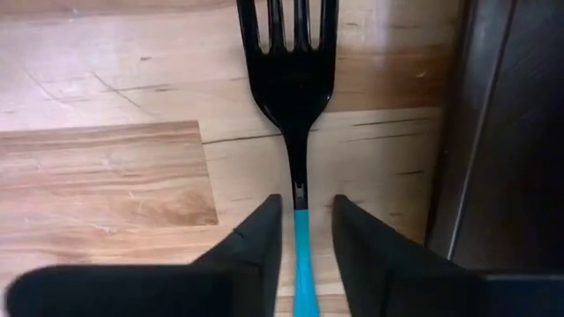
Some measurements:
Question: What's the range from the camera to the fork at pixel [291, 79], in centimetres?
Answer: Depth: 7.6 cm.

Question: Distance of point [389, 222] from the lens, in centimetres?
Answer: Estimated at 9.9 cm.

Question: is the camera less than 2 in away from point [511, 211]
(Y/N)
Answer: N

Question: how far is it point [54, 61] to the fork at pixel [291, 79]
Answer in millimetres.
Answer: The distance is about 63 mm.

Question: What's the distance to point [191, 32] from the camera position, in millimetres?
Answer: 70 mm, roughly.

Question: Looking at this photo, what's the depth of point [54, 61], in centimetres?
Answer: Somewhere near 7.4 cm.

